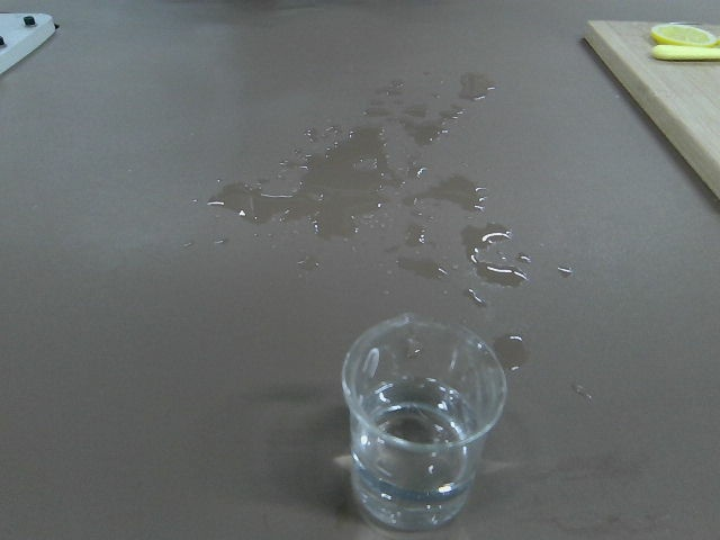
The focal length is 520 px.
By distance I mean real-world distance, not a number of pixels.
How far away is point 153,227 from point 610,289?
263 millimetres

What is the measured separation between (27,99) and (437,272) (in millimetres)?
390

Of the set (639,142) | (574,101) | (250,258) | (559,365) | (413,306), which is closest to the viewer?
(559,365)

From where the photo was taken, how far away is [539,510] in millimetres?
192

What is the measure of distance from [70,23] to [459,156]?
49.3 cm

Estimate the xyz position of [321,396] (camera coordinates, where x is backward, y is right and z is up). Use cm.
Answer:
(-22.7, -1.8, -5.6)

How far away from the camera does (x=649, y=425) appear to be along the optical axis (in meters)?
0.218

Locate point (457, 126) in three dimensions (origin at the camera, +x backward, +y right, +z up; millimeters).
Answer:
(-412, 76, 113)

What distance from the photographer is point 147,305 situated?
0.872 feet

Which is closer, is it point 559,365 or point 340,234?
point 559,365

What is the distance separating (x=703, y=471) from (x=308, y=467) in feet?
0.508

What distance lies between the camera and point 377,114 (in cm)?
42.8

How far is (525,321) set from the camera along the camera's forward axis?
0.261m

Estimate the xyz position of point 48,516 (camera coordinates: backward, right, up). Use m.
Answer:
(-0.188, -0.113, -0.090)

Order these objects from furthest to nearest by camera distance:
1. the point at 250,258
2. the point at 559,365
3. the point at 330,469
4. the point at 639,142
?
the point at 639,142 > the point at 250,258 > the point at 559,365 > the point at 330,469

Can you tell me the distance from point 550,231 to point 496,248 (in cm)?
3.9

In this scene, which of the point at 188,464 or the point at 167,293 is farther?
the point at 167,293

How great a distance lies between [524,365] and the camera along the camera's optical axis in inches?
9.47

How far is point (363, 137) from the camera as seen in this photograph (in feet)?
1.308

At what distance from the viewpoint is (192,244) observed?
0.302m

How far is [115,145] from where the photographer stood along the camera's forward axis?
385mm

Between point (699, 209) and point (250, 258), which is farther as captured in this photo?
point (699, 209)

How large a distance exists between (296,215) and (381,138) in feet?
0.374
